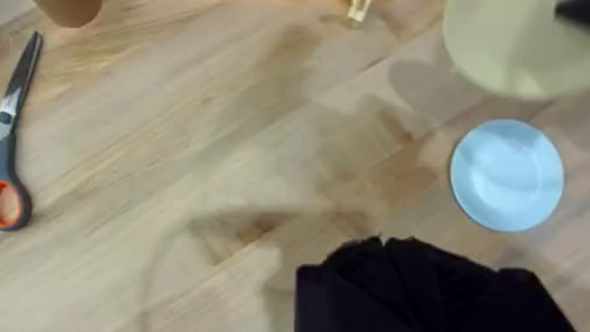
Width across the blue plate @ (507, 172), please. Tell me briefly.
Maybe 117 mm.
